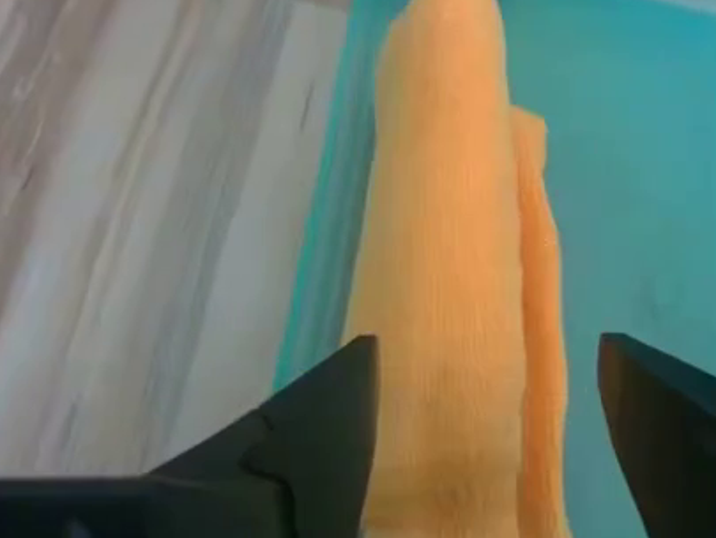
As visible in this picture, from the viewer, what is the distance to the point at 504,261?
5.54 inches

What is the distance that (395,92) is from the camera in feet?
0.53

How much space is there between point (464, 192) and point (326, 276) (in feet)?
0.22

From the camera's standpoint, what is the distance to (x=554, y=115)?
0.23m

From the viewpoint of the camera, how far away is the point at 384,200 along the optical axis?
0.15m

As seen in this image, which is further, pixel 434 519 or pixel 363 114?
pixel 363 114

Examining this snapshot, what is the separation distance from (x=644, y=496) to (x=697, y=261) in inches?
6.38

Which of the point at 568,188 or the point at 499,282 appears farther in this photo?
the point at 568,188

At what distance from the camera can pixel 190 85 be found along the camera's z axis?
21.4 cm

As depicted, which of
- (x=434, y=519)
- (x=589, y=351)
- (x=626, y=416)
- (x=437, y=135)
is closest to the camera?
(x=626, y=416)

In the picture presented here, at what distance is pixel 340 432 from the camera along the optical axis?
0.08m

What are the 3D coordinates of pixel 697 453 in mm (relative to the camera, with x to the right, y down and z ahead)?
(44, 24, 69)

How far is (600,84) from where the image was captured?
23.5cm

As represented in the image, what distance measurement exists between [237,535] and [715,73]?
284 mm

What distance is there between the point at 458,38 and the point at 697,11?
0.571 feet

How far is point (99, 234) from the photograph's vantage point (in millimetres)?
193

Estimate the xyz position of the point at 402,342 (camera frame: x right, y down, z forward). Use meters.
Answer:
(0.011, 0.017, 0.132)

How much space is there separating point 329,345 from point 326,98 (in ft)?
0.31

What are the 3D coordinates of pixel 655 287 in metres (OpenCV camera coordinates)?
(0.114, 0.007, 0.207)

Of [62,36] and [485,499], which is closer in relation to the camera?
[485,499]

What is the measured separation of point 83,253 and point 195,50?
8.5 centimetres

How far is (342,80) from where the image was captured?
0.22m

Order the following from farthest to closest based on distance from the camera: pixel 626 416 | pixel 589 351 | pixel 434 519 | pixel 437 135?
1. pixel 589 351
2. pixel 437 135
3. pixel 434 519
4. pixel 626 416
